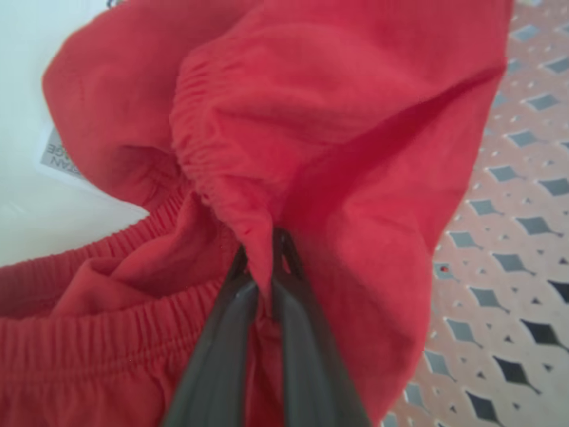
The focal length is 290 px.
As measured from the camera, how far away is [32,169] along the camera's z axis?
11.8 cm

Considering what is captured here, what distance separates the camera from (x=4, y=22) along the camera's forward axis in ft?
0.336

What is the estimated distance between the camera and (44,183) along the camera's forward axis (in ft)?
0.389

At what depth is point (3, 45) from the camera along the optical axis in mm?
105

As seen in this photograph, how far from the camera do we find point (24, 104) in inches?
4.44

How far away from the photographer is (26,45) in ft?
0.353

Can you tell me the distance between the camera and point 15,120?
113 millimetres

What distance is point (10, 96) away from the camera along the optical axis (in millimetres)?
110

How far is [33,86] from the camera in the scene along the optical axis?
0.112 metres
